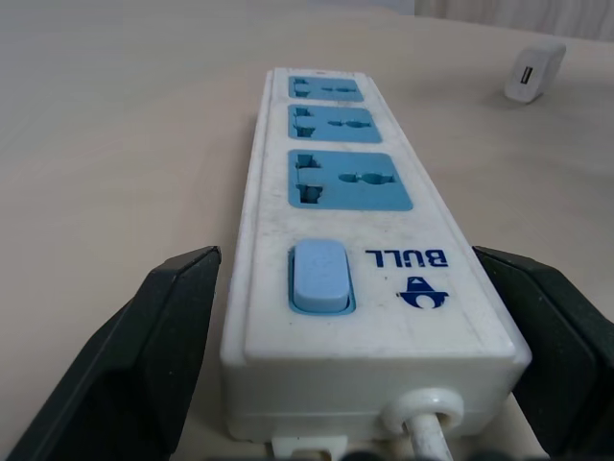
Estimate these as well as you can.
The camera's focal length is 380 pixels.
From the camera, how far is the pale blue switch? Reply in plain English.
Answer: It's 7.5 centimeters away.
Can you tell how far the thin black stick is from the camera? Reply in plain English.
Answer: No thin black stick in view, so I can't say.
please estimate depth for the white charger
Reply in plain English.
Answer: 25.9 centimeters.
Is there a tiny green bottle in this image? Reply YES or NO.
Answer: NO
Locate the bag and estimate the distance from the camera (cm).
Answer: I'd need a view that shows the bag, and this one doesn't.
